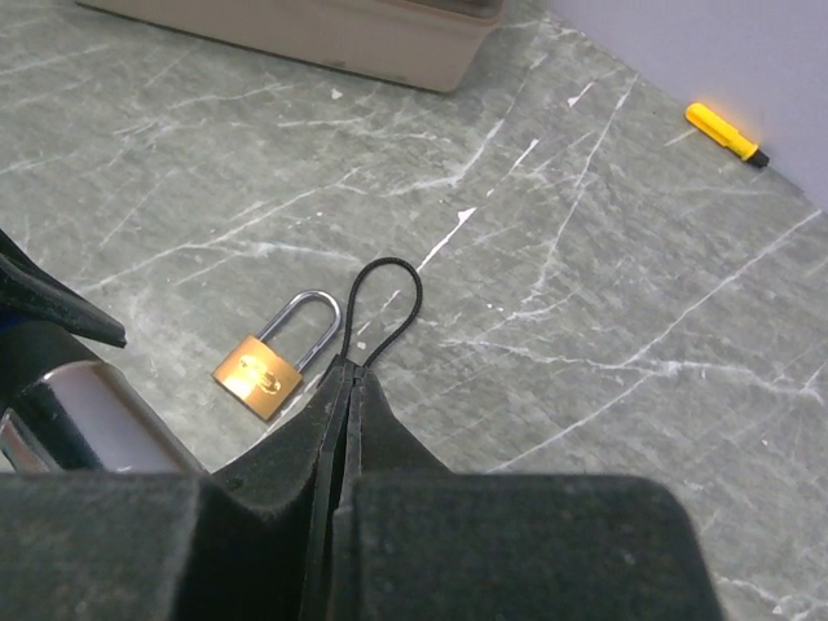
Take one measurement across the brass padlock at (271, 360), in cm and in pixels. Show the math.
Actual span ≈ 11.6 cm
Endpoints: (238, 398), (330, 295)
Span in the image = √((330 - 238)² + (398 - 295)²) = 138 px
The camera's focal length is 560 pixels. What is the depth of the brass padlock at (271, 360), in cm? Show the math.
Depth = focal length · actual span / span in the image = 560 · 11.6 / 138 = 47.1 cm
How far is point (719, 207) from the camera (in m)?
0.577
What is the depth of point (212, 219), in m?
0.496
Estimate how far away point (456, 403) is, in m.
0.469
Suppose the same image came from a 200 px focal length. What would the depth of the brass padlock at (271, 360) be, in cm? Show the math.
Depth = focal length · actual span / span in the image = 200 · 11.6 / 138 = 16.8 cm
